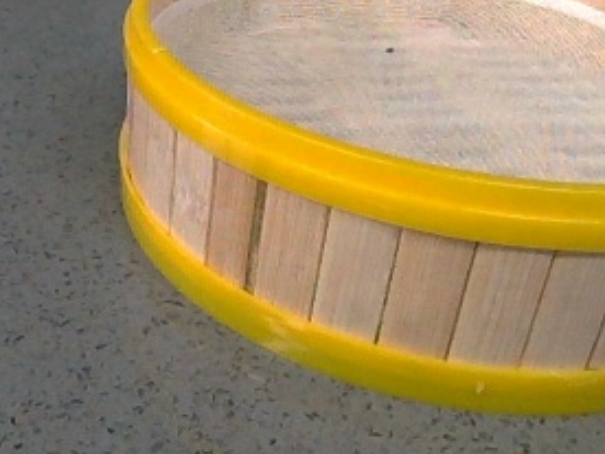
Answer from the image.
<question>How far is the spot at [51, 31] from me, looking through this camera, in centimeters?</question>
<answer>41.5cm.</answer>
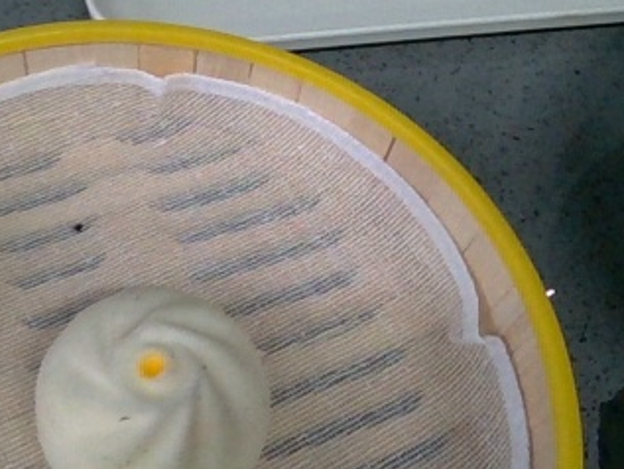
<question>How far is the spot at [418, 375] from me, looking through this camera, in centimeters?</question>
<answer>22.1cm.</answer>
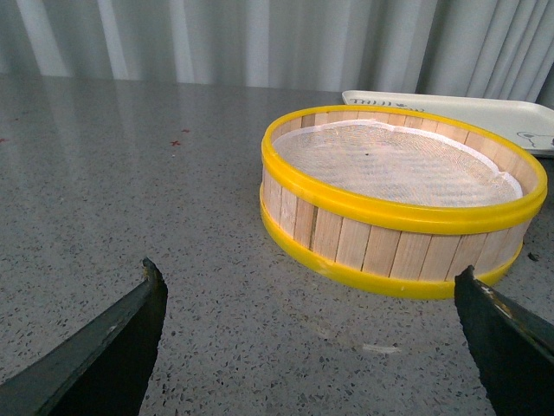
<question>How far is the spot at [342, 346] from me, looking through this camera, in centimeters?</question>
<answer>18.8cm.</answer>
